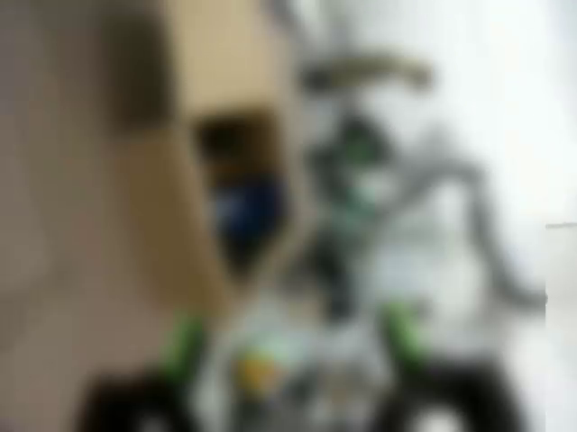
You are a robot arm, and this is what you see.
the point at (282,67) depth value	736 mm.
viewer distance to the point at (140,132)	253 mm.
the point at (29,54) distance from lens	167 mm.
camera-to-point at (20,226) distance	175 mm.
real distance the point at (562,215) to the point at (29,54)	4520 mm.
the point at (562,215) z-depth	2993 mm.
